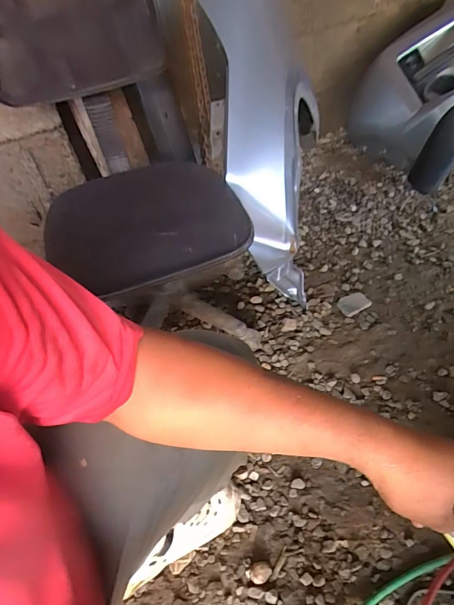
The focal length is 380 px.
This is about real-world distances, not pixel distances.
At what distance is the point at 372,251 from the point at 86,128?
0.911m

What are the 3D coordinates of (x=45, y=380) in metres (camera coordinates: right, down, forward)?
(-0.114, 0.052, 0.249)

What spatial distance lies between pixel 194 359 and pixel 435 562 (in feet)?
2.051

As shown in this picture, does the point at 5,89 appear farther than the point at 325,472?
Yes

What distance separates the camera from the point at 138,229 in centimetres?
86.0

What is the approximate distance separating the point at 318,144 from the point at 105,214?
1342 mm

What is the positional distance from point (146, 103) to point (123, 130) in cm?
20.5

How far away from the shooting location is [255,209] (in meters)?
1.104

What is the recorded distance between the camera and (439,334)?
1.001m

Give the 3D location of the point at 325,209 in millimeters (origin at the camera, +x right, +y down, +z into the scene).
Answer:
(383, -334, 1528)

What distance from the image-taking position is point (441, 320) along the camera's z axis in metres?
1.038

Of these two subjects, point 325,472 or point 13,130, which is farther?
point 13,130

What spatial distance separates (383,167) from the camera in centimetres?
172.2

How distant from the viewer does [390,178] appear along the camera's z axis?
1689mm

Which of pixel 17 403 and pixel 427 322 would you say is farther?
pixel 427 322

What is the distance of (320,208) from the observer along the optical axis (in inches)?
60.43

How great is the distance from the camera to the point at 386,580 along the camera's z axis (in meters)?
0.574

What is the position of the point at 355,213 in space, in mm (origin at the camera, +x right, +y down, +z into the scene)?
(487, -317, 1495)

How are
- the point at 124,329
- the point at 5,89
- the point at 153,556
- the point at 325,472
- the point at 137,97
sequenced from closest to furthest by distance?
the point at 124,329
the point at 153,556
the point at 325,472
the point at 5,89
the point at 137,97

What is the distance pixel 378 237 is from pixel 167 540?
1182 mm

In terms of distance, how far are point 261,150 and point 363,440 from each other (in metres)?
2.187

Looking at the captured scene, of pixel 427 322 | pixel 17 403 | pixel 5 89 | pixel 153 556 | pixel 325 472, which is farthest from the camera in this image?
pixel 427 322

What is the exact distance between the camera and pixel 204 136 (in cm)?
166.3
